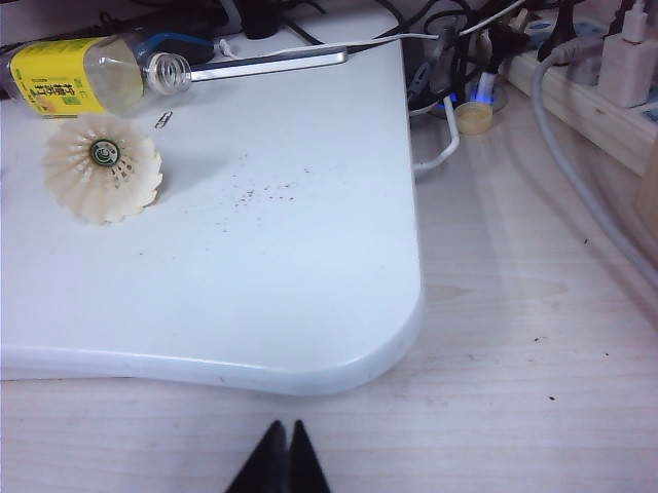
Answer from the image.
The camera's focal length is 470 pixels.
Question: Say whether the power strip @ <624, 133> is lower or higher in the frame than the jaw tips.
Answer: higher

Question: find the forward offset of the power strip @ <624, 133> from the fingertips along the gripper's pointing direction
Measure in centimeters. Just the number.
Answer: 25

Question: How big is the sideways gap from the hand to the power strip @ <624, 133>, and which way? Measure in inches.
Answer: 8 to the right

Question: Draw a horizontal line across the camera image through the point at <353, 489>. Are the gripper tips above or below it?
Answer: above

